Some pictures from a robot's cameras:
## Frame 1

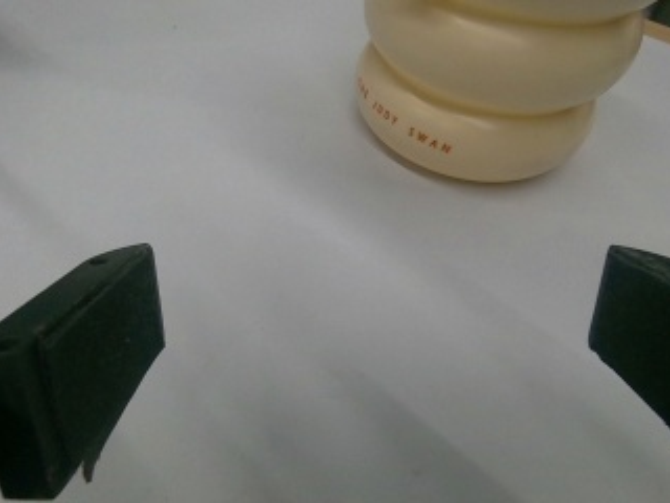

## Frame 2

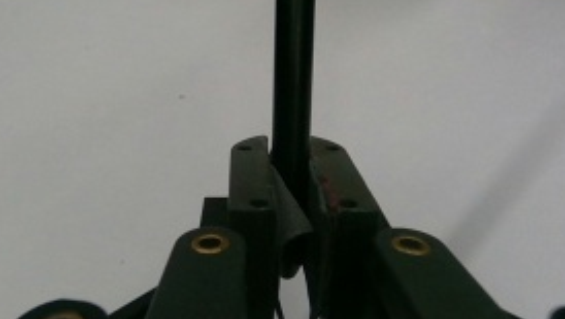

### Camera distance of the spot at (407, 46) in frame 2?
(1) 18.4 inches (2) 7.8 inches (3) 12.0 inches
(2) 7.8 inches

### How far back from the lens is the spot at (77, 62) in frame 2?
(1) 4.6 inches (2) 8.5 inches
(2) 8.5 inches

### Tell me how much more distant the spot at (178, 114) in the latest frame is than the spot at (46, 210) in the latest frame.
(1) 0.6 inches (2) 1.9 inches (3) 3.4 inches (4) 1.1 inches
(4) 1.1 inches

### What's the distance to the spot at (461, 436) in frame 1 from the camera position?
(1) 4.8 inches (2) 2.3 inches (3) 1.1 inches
(1) 4.8 inches

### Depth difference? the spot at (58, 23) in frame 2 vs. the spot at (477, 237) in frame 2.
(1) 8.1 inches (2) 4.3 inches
(2) 4.3 inches

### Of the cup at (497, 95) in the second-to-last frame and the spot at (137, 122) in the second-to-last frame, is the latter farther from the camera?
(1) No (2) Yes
(2) Yes

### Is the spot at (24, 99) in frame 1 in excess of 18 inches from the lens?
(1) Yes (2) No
(2) No

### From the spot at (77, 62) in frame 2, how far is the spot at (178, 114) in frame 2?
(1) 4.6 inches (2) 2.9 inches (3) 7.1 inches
(2) 2.9 inches

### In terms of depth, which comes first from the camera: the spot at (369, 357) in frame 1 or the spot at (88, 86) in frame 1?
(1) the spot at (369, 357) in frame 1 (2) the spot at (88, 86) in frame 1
(1) the spot at (369, 357) in frame 1

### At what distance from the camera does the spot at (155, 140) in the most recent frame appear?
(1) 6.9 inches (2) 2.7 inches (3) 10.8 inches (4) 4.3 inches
(1) 6.9 inches

